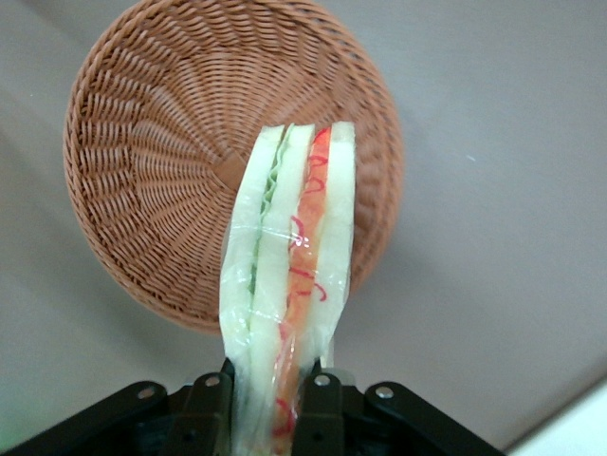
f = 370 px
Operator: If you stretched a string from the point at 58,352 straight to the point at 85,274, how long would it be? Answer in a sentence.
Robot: Taking depth into account, the point at 58,352 and the point at 85,274 are 11.6 centimeters apart.
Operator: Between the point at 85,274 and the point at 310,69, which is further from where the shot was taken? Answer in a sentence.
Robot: Given the point at 310,69 and the point at 85,274, the farther one from the lens is the point at 85,274.
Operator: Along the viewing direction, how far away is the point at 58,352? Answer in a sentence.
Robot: The range from the camera to the point at 58,352 is 44.2 centimeters.
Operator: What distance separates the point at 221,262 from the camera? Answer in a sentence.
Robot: The distance from the camera to the point at 221,262 is 36.8 centimeters.
